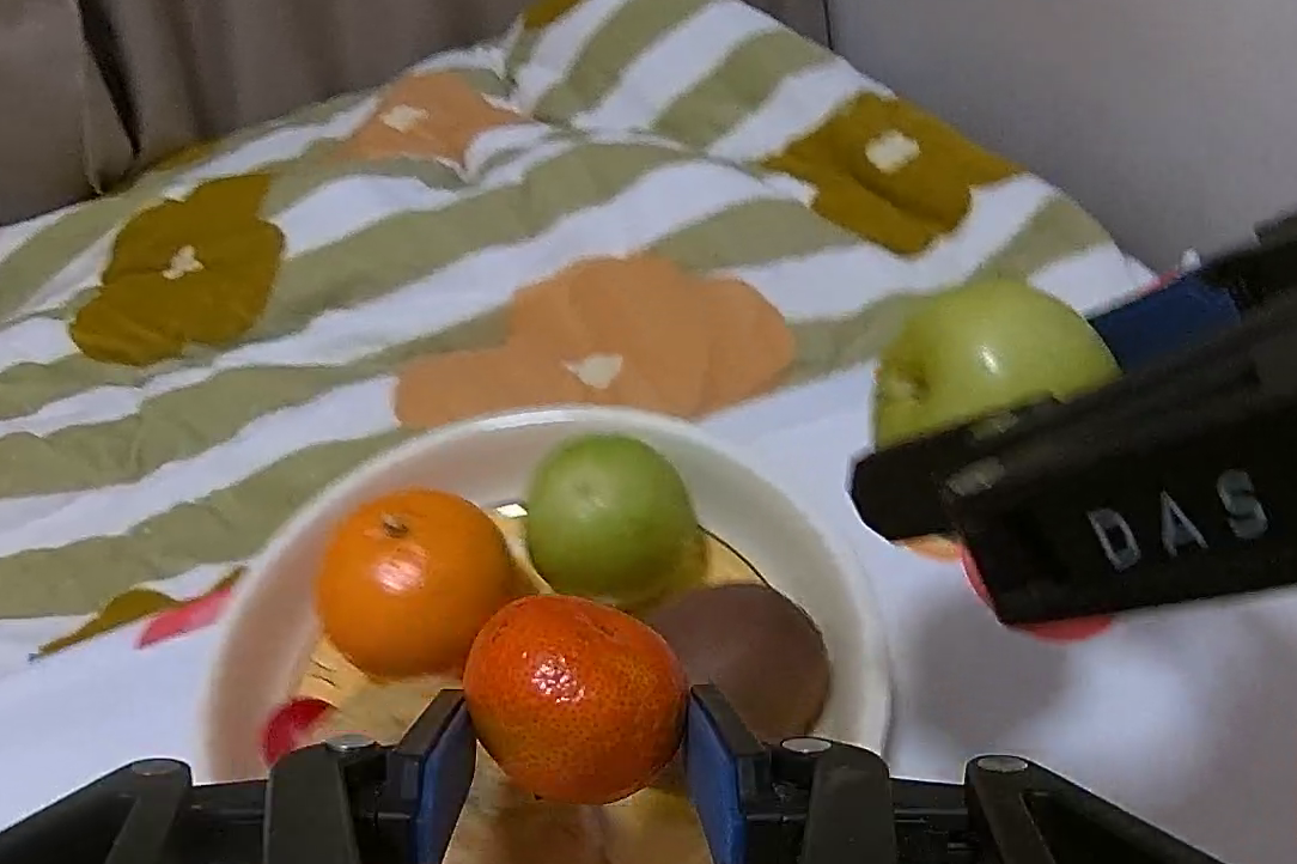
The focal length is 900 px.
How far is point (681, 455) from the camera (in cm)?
29.1
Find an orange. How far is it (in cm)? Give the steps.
Pixel: (577, 694)
Opposite edges: (553, 800), (593, 602)
Size in pixels = √((593 − 553)² + (800 − 602)²) = 202 px
Real size ≈ 3.3 cm
Depth = focal length × real size ÷ size in pixels = 900 × 3.3 ÷ 202 = 14.7 cm
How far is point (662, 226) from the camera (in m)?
0.710
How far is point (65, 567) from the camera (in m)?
0.622
